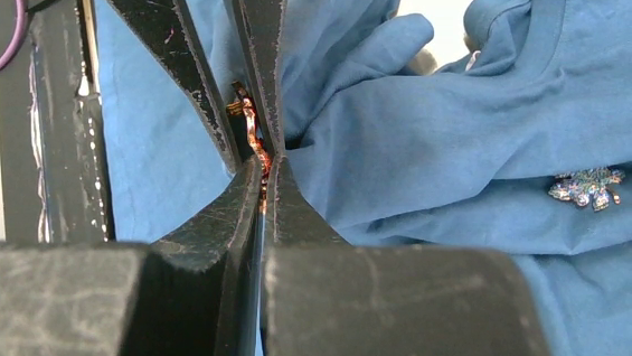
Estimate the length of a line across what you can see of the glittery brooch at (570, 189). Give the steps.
Real span ≈ 3.2 cm
Edges: (549, 189), (611, 189)
Span in the image = 611 − 549 = 62 px
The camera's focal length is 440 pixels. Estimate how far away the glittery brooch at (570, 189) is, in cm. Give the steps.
Depth = focal length × real span / span in the image = 440 × 3.2 / 62 = 22.7 cm
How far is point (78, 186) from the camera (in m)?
0.399
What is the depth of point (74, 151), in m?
0.409
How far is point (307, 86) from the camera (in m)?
0.222
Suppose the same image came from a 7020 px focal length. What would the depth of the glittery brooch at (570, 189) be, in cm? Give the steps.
Depth = focal length × real span / span in the image = 7020 × 3.2 / 62 = 362.3 cm
